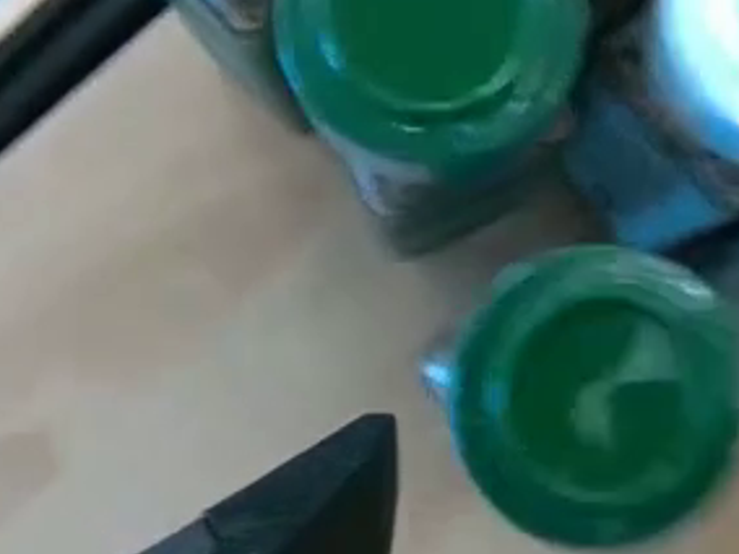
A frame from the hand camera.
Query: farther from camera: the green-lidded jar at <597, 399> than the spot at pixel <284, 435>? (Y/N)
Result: N
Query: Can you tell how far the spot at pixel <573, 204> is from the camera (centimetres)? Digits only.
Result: 22.7
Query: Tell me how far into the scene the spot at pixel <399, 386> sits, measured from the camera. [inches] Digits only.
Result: 8.9
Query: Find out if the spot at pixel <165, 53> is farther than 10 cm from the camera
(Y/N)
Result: Y
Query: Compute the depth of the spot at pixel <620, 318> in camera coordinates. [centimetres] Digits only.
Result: 11.6
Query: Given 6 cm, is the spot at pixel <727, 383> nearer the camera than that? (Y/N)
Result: N
